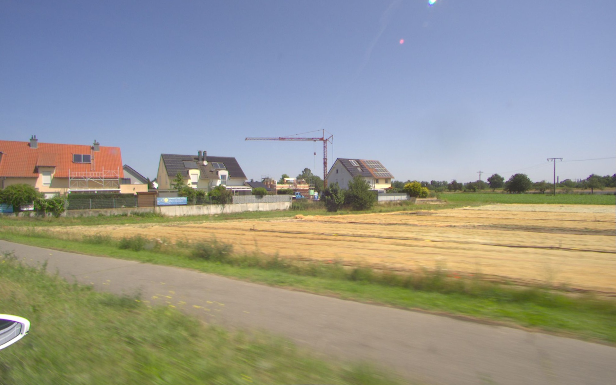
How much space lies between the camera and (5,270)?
23.5 ft

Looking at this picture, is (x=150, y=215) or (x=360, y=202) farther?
(x=360, y=202)

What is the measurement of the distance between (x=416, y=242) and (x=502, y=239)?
5.86 m

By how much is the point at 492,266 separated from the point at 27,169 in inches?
2225

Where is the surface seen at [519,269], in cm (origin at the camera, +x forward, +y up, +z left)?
(949, -207, -636)

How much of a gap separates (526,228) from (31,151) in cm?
6303

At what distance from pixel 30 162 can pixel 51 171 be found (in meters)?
3.20

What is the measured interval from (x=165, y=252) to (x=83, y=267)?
8.48 ft

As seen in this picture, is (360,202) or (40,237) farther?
(360,202)

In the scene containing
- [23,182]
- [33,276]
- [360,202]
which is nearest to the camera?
[33,276]

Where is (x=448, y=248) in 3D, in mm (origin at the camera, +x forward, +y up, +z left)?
(14269, -2190, -6324)

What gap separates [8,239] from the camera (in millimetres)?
15549

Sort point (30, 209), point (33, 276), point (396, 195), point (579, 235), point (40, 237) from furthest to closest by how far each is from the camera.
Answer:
point (396, 195), point (30, 209), point (579, 235), point (40, 237), point (33, 276)

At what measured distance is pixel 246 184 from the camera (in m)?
63.3

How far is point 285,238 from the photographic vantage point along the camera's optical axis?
1811cm

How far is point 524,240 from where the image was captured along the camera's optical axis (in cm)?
1743

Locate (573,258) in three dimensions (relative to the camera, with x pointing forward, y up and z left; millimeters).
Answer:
(11985, -2190, -10074)

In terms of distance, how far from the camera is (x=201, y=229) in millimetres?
24548

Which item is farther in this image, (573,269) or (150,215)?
(150,215)

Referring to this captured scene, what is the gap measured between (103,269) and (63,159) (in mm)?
50504

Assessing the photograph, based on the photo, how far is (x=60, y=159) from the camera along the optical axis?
47.5 metres

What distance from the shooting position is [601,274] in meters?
8.57

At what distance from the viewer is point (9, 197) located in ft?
115
